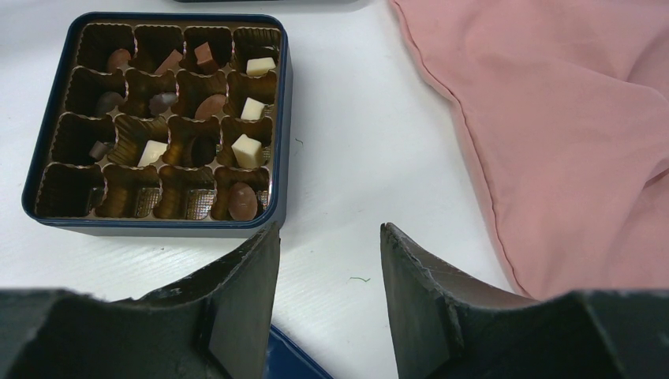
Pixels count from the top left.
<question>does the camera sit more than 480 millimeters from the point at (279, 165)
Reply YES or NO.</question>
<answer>NO</answer>
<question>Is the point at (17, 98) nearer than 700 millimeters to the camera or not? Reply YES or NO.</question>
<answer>YES</answer>
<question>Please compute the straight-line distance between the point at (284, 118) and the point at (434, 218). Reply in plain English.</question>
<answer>It's about 155 millimeters.</answer>
